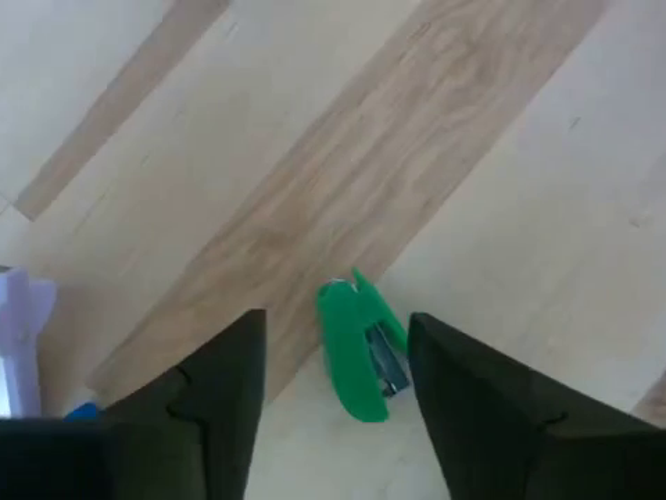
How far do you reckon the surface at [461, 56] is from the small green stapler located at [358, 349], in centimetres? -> 9.6 centimeters
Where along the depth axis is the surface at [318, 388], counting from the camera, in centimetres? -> 13.6 centimeters
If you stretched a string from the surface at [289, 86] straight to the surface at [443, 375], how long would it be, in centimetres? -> 9.6 centimeters
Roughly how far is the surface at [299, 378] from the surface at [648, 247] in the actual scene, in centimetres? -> 11.6 centimeters
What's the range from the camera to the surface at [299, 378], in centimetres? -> 13.5 centimeters
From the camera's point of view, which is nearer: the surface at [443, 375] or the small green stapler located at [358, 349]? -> the surface at [443, 375]
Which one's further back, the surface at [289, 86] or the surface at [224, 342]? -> the surface at [289, 86]
